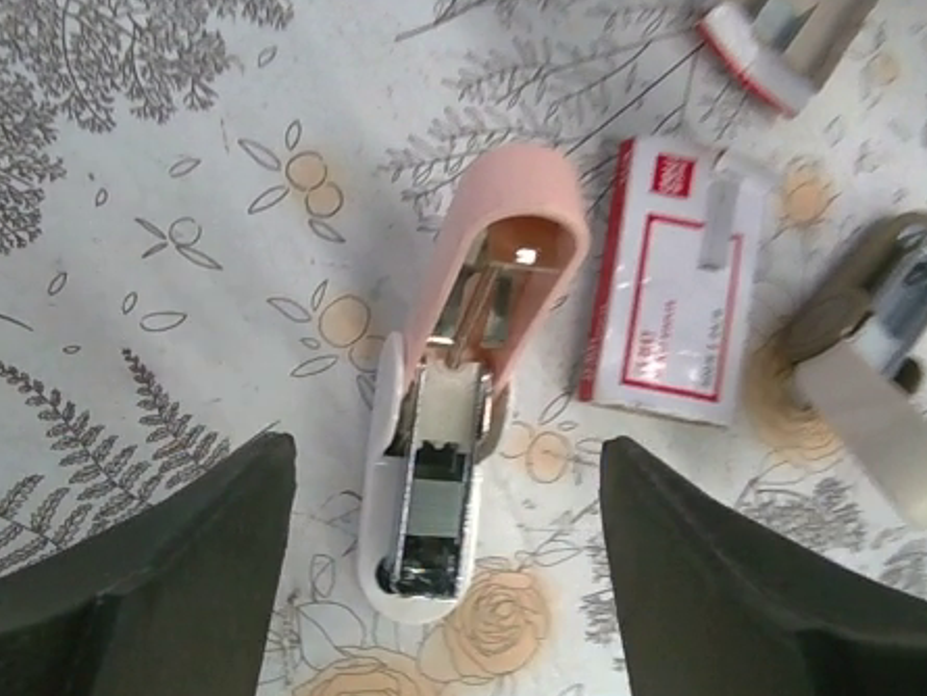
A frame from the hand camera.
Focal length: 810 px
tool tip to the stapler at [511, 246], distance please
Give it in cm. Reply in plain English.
Estimated at 4.0 cm.
